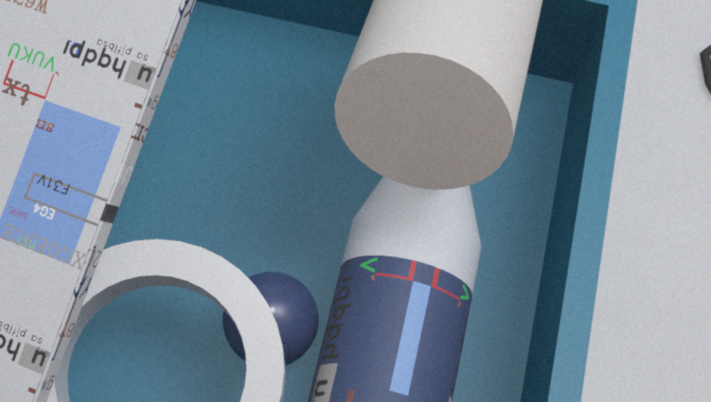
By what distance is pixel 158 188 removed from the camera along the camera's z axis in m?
0.52

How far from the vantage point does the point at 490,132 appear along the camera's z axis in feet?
1.28

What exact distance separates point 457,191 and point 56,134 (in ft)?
0.57

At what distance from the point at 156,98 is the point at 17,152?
59 millimetres

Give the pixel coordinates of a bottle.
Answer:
(401,298)

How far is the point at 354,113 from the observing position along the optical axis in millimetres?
401

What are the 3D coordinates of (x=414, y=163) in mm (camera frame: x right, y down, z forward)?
(23, -14, 412)

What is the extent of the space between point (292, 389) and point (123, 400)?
7.6 centimetres

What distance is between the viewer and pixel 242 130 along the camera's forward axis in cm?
53.8

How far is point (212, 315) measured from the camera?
499mm

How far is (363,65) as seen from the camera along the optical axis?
383 millimetres

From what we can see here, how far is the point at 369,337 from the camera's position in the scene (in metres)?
0.44

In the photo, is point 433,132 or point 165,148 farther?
point 165,148

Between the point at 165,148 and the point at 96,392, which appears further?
the point at 165,148

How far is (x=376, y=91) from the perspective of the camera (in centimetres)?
39.0

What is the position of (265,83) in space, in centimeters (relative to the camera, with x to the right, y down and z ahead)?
(-4.6, -6.1, 55.0)

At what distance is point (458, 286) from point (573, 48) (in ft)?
0.49
